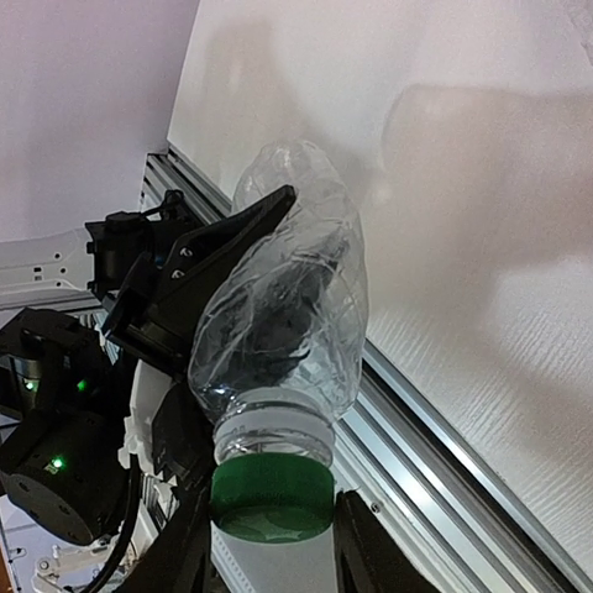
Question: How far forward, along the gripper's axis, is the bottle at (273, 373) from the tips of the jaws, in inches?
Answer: Approximately 1.5 inches.

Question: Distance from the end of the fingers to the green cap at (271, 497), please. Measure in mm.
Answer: About 14 millimetres from the green cap at (271, 497).

